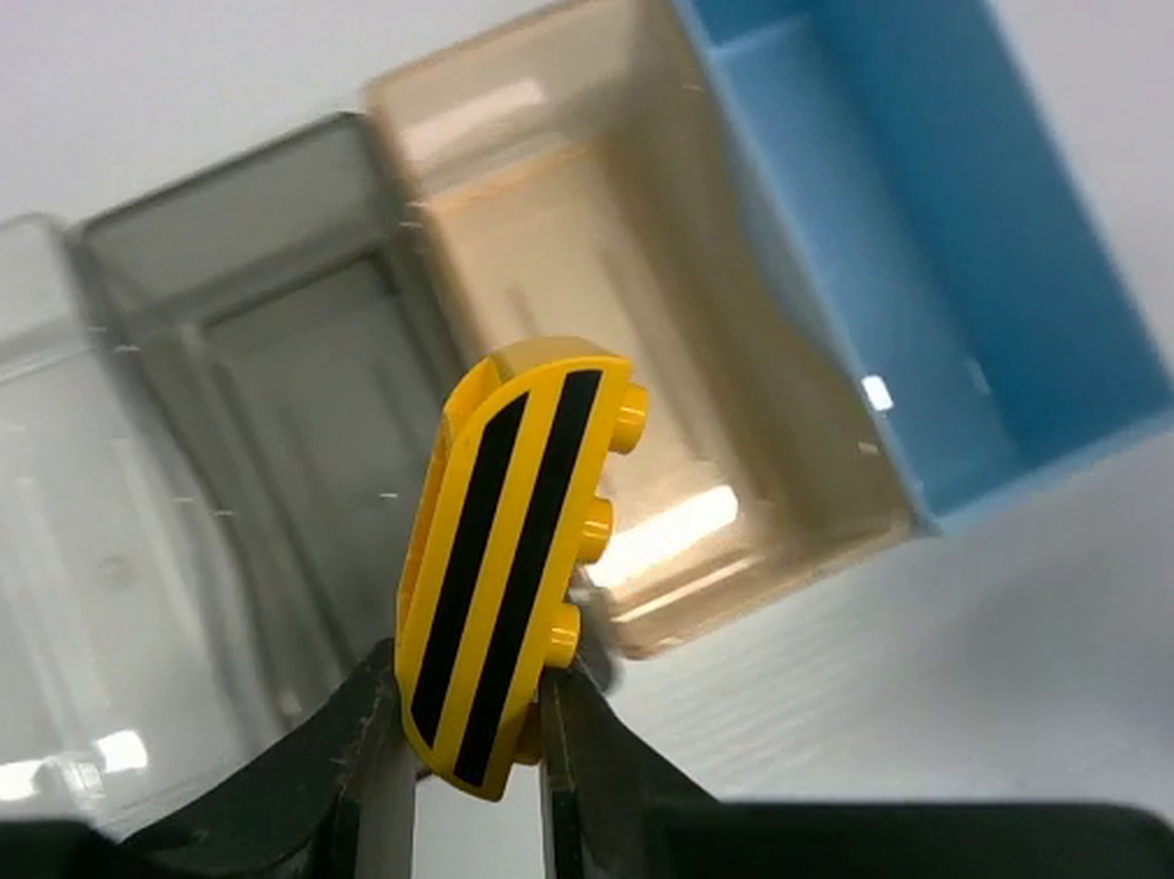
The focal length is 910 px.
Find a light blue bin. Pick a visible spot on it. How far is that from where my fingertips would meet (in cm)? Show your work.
Where the fingertips would meet: pixel (482, 664), depth ≈ 14.9 cm
Light blue bin: pixel (919, 226), depth ≈ 28.9 cm
Forward = object depth − fingertip depth = 28.9 − 14.9 = 14.0 cm
Right of the fingertips ≈ 13.4 cm
Down from the fingertips ≈ -12.2 cm
Total distance = √(forward² + right² + down²) = √(14.0² + 13.4² + (-12.2)²) = 22.9 cm
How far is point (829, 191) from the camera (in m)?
0.293
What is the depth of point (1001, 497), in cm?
21.4
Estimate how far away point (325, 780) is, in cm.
8.9
